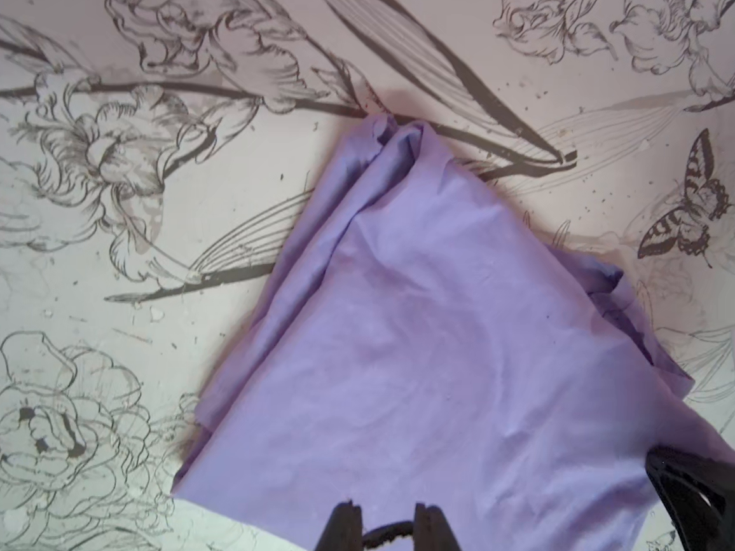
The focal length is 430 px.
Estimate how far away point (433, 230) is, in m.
0.220
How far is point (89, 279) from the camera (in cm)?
20.9
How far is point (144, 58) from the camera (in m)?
0.200
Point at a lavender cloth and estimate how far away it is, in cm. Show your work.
Pixel: (451, 367)
Endpoints: (264, 290), (653, 503)
Apparent size = √((653 - 264)² + (503 - 290)²) = 443 px
Real size ≈ 24.4 cm
Depth = focal length × real size / apparent size = 430 × 24.4 / 443 = 23.7 cm
